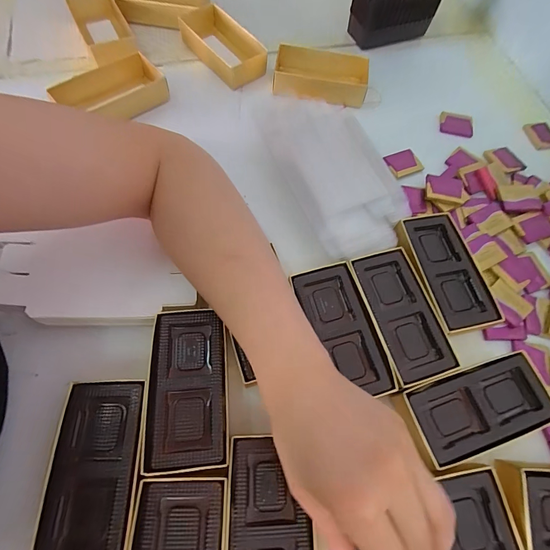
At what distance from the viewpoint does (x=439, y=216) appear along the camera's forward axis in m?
0.330

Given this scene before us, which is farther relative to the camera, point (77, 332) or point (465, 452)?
point (77, 332)

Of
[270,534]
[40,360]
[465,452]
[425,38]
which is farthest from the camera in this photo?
[425,38]

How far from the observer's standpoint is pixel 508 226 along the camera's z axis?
35.9cm

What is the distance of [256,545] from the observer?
8.64 inches

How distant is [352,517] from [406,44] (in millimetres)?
587

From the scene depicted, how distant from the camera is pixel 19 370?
0.893 ft

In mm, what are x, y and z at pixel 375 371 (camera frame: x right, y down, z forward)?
(80, 77, 267)

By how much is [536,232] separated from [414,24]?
33.4cm

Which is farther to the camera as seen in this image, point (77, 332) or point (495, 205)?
point (495, 205)

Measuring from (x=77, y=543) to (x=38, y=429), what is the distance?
9.2 cm

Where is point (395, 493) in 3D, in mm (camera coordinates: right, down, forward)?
(62, 112, 172)

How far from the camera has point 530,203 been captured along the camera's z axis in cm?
36.0

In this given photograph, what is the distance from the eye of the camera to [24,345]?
28.2cm

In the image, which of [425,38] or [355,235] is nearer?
[355,235]

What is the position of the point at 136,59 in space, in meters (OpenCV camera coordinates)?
(-0.165, -0.257, 0.401)

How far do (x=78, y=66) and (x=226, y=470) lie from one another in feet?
1.595

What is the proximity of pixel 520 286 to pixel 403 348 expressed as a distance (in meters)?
0.149

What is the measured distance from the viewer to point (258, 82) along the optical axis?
1.384 feet

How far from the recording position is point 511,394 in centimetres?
27.0

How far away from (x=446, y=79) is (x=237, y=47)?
1.080ft

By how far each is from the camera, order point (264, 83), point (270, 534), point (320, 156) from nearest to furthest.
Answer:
point (270, 534), point (320, 156), point (264, 83)

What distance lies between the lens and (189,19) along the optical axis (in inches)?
18.14
